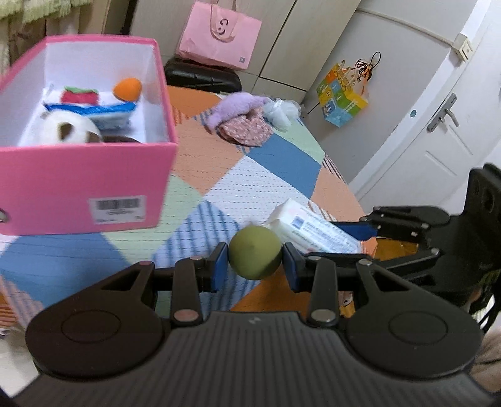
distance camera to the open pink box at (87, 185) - 13.8 centimeters.
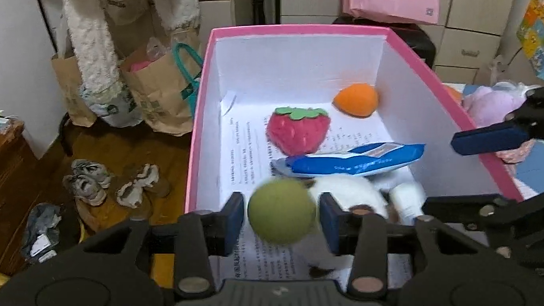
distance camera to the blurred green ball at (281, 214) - 13.9 centimeters.
